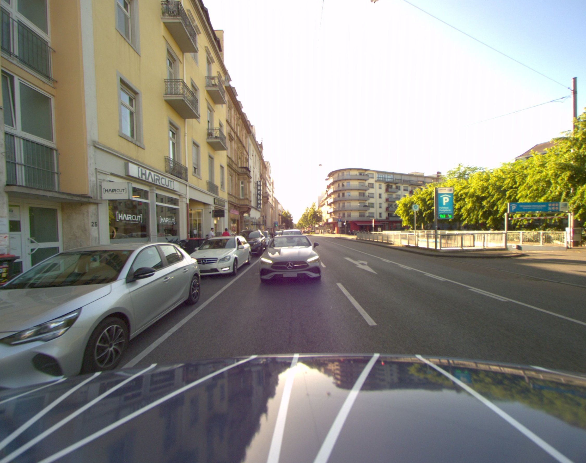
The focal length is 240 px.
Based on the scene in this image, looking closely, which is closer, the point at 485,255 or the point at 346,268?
the point at 346,268

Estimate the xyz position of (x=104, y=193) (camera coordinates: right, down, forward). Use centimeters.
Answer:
(-642, -128, 823)

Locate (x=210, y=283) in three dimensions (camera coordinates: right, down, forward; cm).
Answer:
(-279, 175, 803)

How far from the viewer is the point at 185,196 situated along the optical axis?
1466 cm

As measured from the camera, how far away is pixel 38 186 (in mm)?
7204

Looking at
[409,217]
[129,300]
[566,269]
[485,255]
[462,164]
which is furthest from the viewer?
[462,164]

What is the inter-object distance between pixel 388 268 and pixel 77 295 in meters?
9.42

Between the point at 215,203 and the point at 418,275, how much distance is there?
1640 centimetres

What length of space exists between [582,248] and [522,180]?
25.3 feet

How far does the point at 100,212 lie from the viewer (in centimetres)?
837

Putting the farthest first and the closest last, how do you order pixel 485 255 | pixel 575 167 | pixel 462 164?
pixel 462 164, pixel 575 167, pixel 485 255

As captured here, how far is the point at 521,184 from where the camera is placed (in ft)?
68.8

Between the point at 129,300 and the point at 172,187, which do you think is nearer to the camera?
the point at 129,300

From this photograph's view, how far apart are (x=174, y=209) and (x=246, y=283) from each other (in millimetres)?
8498

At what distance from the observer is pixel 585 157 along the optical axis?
1418 centimetres

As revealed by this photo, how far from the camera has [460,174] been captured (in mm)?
44811

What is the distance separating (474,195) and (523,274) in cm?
2130

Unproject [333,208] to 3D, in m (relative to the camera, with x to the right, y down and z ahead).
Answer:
(11.60, -6.54, 67.91)

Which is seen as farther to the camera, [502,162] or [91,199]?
[502,162]

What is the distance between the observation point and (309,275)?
6.40 metres

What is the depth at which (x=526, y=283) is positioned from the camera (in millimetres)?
7303

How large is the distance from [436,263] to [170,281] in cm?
1136

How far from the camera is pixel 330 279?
785 centimetres
